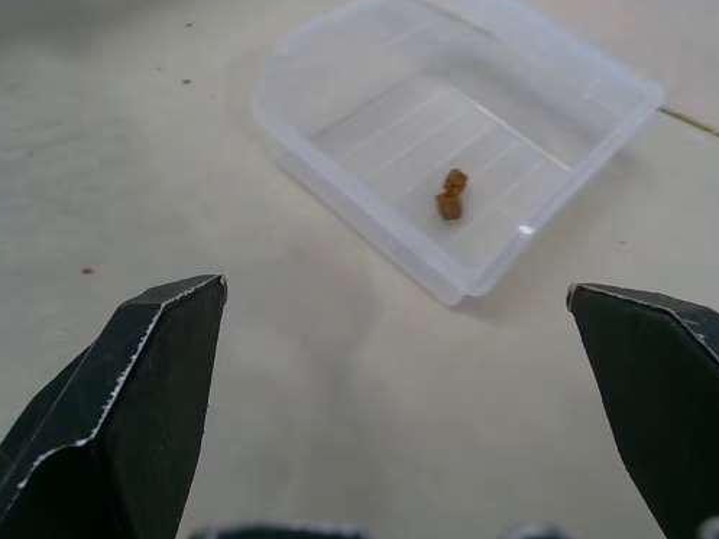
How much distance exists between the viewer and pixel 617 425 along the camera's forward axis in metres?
0.091

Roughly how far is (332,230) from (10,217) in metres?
0.107

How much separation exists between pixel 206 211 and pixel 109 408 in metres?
0.145

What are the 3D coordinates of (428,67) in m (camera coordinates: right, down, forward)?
(0.032, -0.094, 0.261)

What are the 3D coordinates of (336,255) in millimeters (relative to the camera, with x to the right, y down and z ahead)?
(-8, -5, 198)

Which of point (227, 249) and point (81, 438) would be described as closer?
point (81, 438)

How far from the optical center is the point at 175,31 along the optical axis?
25.2cm

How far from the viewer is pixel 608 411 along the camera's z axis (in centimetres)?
9.4

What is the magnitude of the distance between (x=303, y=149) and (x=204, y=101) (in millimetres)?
54

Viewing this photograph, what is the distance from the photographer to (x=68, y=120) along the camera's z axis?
21.2 centimetres

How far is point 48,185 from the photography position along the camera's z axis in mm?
195

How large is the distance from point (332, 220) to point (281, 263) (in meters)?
0.026

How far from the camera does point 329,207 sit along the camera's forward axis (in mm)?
208

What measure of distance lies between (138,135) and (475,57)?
158 millimetres

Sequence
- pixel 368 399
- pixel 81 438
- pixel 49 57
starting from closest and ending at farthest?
pixel 81 438 → pixel 368 399 → pixel 49 57

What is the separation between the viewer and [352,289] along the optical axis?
0.191 metres

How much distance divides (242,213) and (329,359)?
0.208 feet

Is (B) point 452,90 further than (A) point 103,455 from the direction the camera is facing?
Yes

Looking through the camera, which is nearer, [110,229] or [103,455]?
[103,455]

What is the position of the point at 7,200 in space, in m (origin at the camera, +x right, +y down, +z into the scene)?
(-0.119, -0.023, 0.189)

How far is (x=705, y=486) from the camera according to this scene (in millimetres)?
71

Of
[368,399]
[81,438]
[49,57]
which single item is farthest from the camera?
[49,57]

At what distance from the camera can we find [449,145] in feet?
0.766
